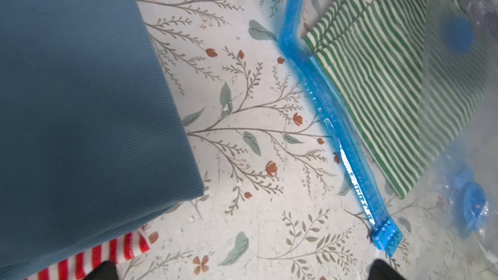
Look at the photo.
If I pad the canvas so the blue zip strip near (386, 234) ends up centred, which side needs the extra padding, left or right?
right
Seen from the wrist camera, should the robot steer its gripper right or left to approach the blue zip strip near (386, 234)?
right
